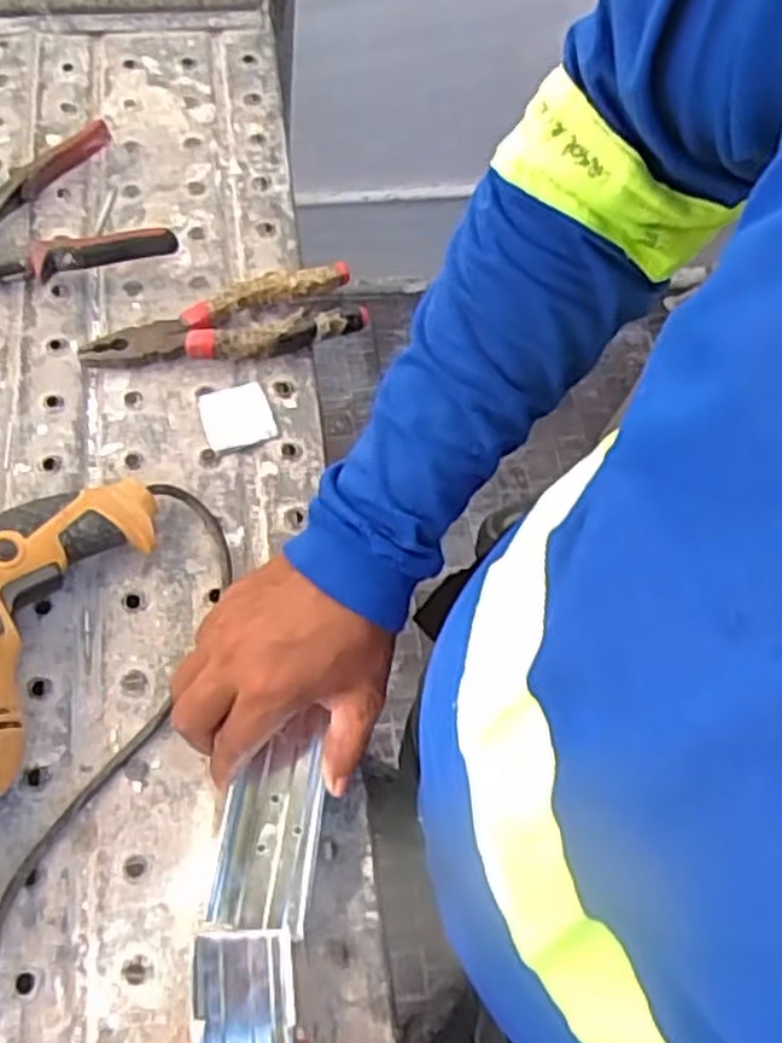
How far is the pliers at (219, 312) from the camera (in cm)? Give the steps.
Opposite edges: (81, 363), (350, 275)
Physical size parallel to the image plane: about 19.7 cm
Size in pixels = sqrt((350 - 81)^2 + (363 - 275)^2) = 283 px
Focal length: about 880 px
Depth = focal length * physical size / size in pixels = 880 * 19.7 / 283 = 61.3 cm
